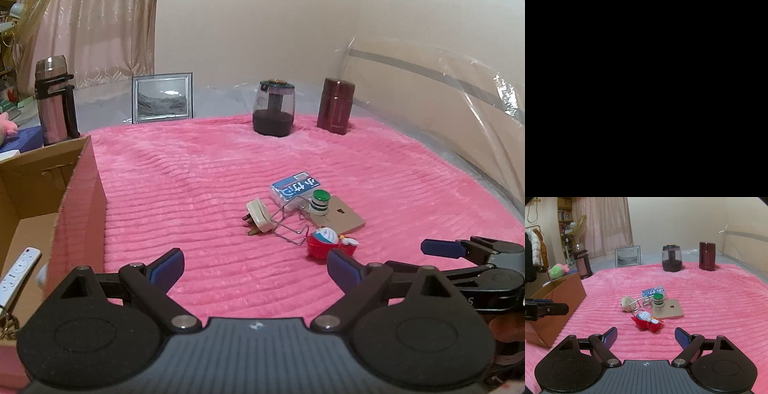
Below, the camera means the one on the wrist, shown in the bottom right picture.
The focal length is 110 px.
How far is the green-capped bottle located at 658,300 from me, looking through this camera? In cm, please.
It's roughly 34 centimeters from the lens.
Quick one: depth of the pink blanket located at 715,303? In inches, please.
Somewhere near 13 inches.
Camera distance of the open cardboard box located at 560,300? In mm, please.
It's roughly 319 millimeters from the lens.
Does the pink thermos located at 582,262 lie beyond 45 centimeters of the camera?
Yes
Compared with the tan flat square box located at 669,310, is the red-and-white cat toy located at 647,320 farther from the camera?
No
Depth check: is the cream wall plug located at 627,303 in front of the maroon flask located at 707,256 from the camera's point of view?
Yes
